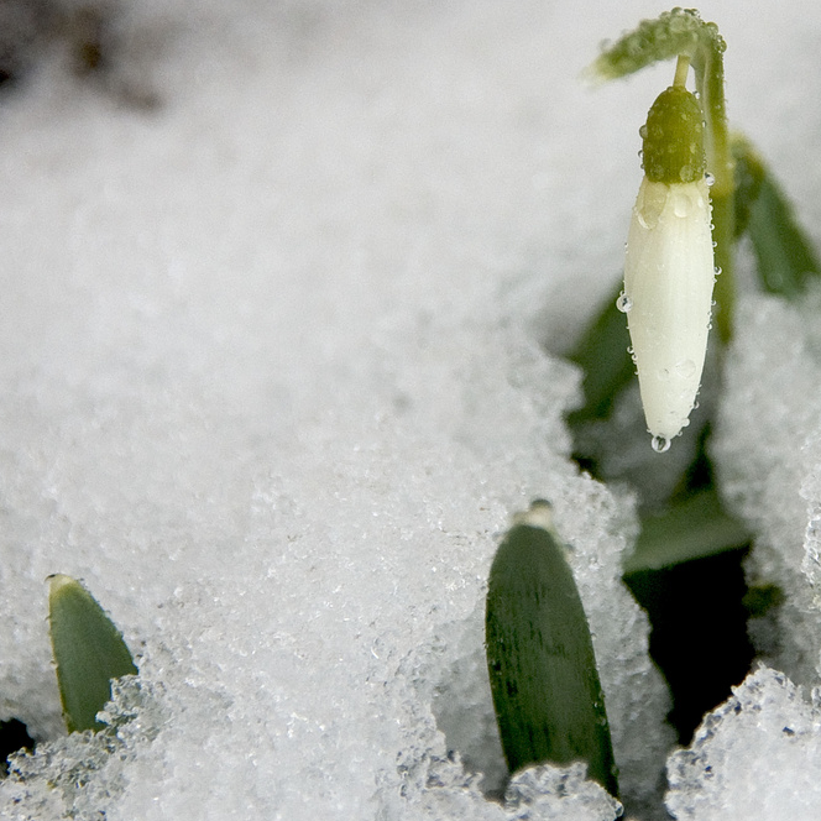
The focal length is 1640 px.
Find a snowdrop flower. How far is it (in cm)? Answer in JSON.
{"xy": [673, 262], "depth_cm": 11.5}
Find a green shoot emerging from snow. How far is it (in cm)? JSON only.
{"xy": [544, 657], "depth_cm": 12.1}
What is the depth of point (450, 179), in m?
0.176
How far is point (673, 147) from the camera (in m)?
0.114
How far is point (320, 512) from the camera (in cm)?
13.8
